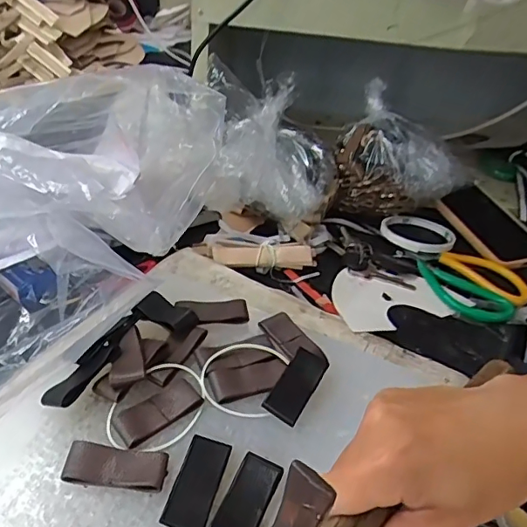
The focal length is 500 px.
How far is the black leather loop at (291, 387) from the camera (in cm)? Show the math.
Opposite edges: (315, 354), (277, 417)
Physical size ~ 5.6 cm
Size in the image = sqrt((315 - 277)**2 + (417 - 354)**2) = 74 px
Depth = focal length * physical size / size in the image = 500 * 5.6 / 74 = 37.8 cm
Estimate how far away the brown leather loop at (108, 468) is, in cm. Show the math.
Opposite edges: (65, 460), (166, 474)
Physical size ~ 6.5 cm
Size in the image = sqrt((166 - 65)**2 + (474 - 460)**2) = 102 px
Depth = focal length * physical size / size in the image = 500 * 6.5 / 102 = 31.9 cm
